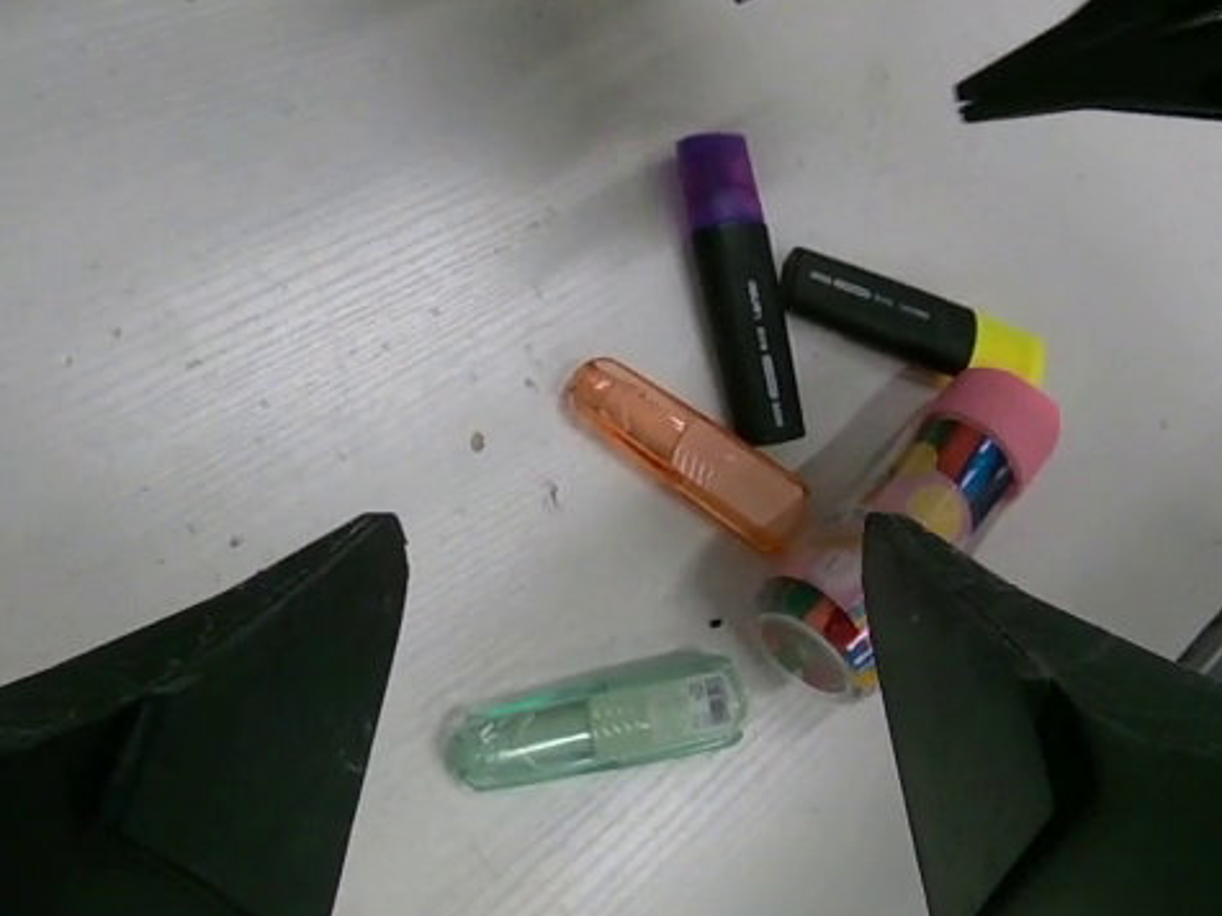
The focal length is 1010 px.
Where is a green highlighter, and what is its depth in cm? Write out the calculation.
Location: (667, 706)
Edges: (447, 750), (742, 691)
Size in pixels = √((742 - 447)² + (750 - 691)²) = 301 px
Physical size ≈ 8.6 cm
Distance from the camera = focal length · physical size / size in pixels = 1010 · 8.6 / 301 = 28.9 cm
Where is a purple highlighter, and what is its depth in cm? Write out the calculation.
Location: (719, 178)
Edges: (709, 136), (770, 443)
Size in pixels = √((770 - 709)² + (443 - 136)²) = 313 px
Physical size ≈ 10.4 cm
Distance from the camera = focal length · physical size / size in pixels = 1010 · 10.4 / 313 = 33.6 cm
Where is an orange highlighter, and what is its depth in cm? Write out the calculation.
Location: (654, 428)
Edges: (575, 376), (799, 528)
Size in pixels = √((799 - 575)² + (528 - 376)²) = 271 px
Physical size ≈ 8.4 cm
Distance from the camera = focal length · physical size / size in pixels = 1010 · 8.4 / 271 = 31.3 cm
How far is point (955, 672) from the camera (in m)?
0.103
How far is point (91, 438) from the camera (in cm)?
25.3
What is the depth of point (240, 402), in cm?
27.0
